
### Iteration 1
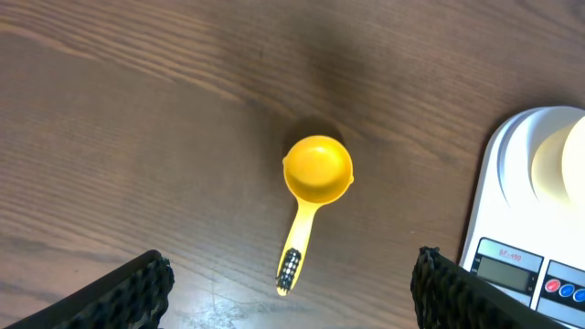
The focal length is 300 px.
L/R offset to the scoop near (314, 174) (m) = right 0.020

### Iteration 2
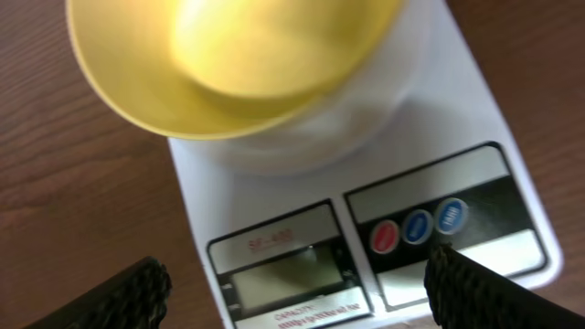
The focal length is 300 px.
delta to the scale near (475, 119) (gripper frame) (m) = right 0.077, up 0.035, forward 0.050
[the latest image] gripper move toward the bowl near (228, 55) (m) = left 0.030, up 0.058, forward 0.074
